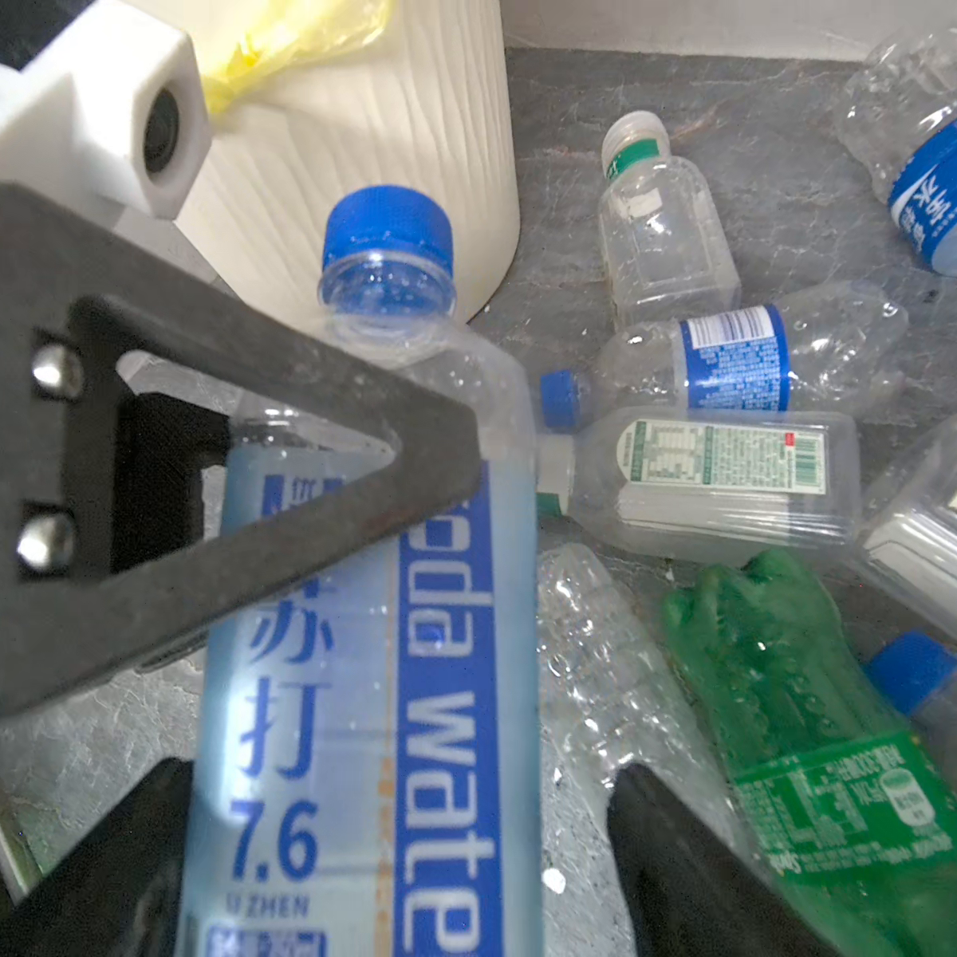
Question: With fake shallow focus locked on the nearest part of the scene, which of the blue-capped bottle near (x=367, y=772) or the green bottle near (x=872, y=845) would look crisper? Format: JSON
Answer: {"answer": "the blue-capped bottle"}

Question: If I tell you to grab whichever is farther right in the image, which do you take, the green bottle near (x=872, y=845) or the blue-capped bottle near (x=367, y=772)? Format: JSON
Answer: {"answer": "the green bottle"}

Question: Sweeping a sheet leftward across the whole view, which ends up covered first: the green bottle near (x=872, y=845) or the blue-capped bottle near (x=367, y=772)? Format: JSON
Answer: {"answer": "the green bottle"}

